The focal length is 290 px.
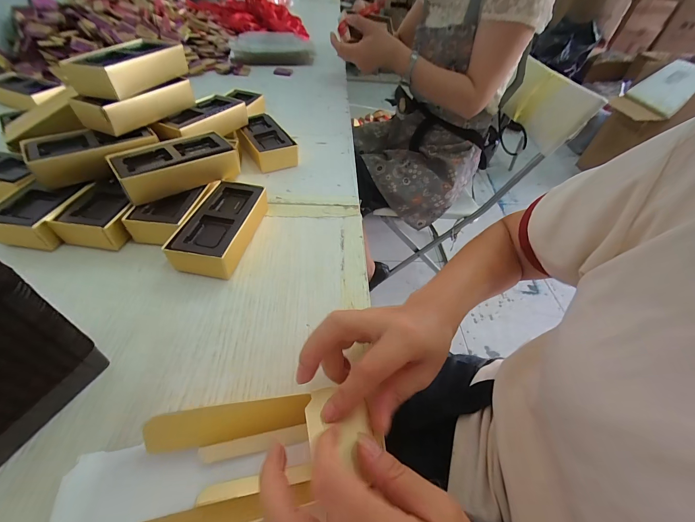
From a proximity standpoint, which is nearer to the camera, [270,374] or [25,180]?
[270,374]

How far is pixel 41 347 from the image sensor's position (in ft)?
0.573

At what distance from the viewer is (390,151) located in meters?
0.842

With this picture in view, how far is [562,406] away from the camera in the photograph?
21.6 cm

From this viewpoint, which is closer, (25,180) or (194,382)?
(194,382)

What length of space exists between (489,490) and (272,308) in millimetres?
262

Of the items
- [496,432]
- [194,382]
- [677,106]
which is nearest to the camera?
[194,382]

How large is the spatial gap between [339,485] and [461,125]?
0.849 meters

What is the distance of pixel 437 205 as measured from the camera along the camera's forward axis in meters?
0.831

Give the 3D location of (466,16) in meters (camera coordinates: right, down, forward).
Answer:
(0.244, -0.502, 0.601)

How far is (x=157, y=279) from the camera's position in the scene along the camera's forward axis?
282 mm

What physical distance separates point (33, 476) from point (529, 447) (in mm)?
365

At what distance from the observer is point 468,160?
802mm

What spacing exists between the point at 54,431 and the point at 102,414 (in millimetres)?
26

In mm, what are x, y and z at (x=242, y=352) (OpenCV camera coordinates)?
(-86, 75, 239)

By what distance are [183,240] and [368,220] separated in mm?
1098

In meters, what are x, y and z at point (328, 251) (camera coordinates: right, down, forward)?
(-0.021, -0.010, 0.318)

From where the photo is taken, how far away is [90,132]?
321 millimetres

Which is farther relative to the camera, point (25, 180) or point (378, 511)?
point (25, 180)

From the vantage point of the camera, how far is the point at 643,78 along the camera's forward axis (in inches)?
63.52

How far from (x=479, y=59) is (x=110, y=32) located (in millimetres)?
796

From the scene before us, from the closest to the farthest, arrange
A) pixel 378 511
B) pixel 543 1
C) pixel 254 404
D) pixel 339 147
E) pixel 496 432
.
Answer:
1. pixel 378 511
2. pixel 254 404
3. pixel 496 432
4. pixel 339 147
5. pixel 543 1

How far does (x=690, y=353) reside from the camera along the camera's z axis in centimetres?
16.0
